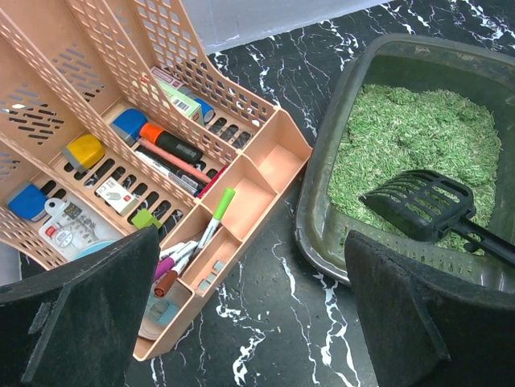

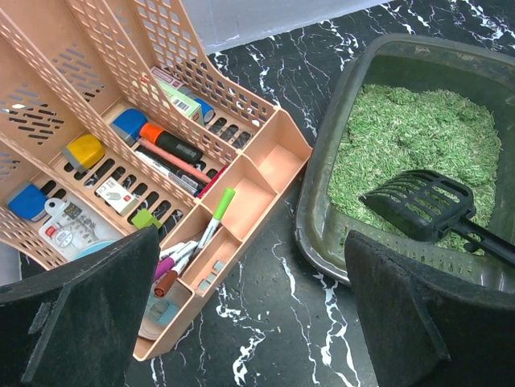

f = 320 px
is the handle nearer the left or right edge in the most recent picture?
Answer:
right
